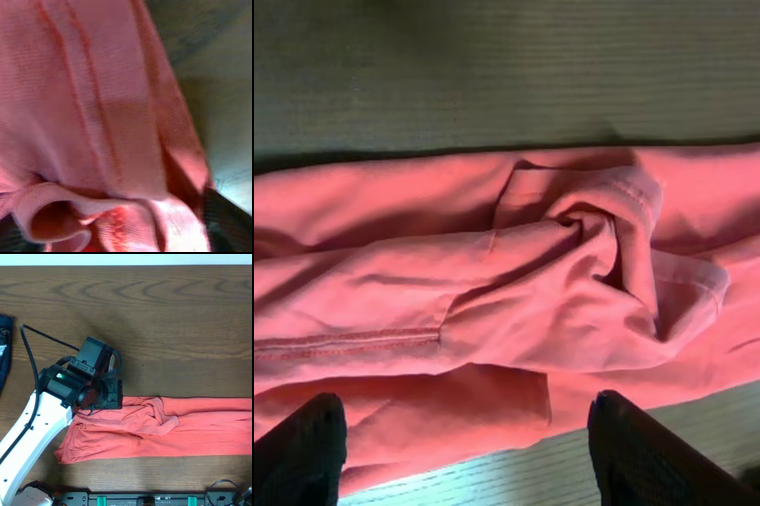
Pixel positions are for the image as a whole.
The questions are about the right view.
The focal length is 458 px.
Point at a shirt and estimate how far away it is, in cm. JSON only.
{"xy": [367, 294], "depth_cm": 20.0}
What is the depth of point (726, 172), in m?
0.270
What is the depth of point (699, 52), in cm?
25.4
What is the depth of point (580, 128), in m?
0.245
